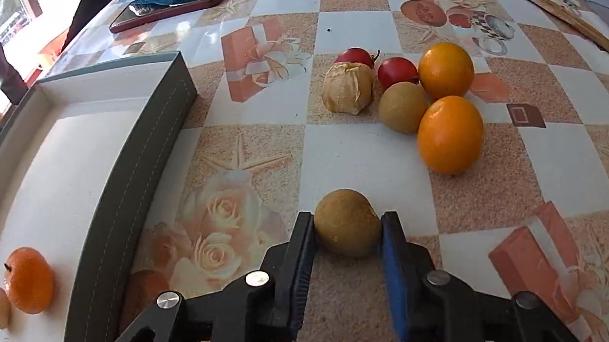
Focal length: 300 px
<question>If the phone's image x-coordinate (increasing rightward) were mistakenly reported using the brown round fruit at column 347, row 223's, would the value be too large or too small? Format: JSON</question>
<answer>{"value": "too large"}</answer>
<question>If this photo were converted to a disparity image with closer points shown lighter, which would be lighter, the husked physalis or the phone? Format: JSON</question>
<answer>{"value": "the husked physalis"}</answer>
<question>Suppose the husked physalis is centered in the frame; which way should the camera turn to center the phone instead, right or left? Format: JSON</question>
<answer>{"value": "left"}</answer>
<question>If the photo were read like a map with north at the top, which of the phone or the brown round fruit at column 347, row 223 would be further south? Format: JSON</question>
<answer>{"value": "the brown round fruit"}</answer>
